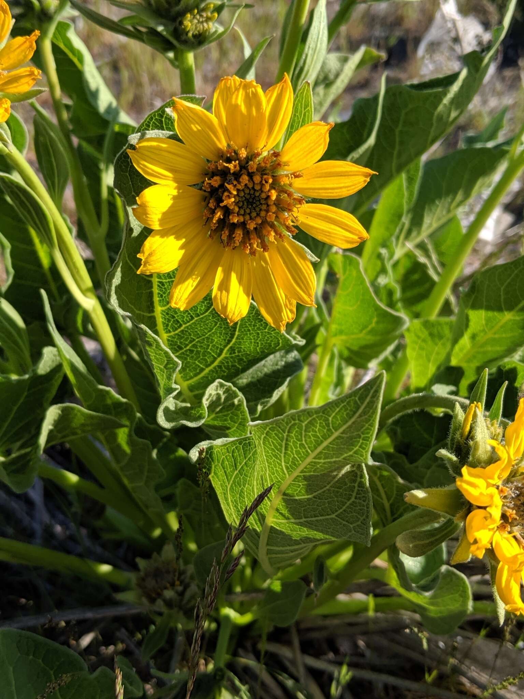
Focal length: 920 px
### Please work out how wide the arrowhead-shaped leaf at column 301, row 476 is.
5.8cm

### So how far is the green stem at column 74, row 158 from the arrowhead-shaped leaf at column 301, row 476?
13.8cm

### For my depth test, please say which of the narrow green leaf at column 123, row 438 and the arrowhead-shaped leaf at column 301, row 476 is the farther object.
the narrow green leaf

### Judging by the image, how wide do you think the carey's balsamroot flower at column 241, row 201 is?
6.9cm

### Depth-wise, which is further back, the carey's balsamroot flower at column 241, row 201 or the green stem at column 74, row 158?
the green stem

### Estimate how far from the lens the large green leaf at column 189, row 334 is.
29.8cm

